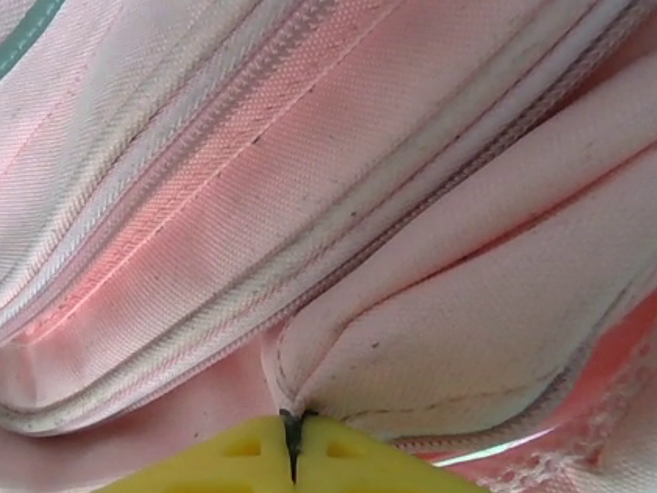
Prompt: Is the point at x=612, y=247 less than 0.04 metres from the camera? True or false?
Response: False

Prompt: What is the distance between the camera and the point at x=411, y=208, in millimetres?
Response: 99 millimetres

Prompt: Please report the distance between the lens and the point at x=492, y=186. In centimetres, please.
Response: 9.0 centimetres

